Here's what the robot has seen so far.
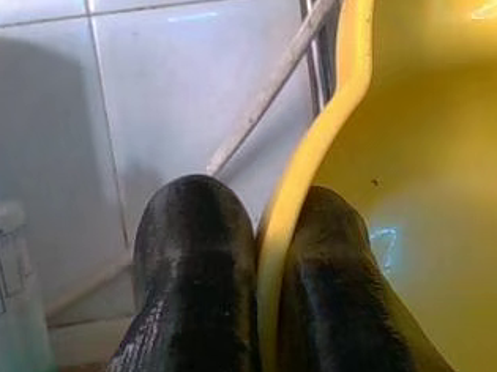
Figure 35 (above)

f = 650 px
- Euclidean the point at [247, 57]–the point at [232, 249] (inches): 17
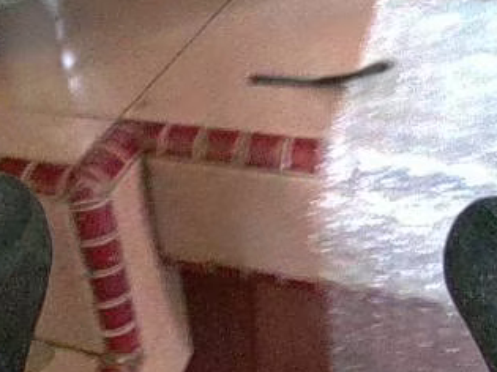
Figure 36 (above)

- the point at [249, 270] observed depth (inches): 13
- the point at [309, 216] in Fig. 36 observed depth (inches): 12
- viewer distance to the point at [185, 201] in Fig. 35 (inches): 4
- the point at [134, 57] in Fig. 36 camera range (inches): 15
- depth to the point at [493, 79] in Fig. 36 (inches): 12
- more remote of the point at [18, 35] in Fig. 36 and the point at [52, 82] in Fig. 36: point at [18, 35] in Fig. 36
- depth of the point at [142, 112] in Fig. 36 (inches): 13
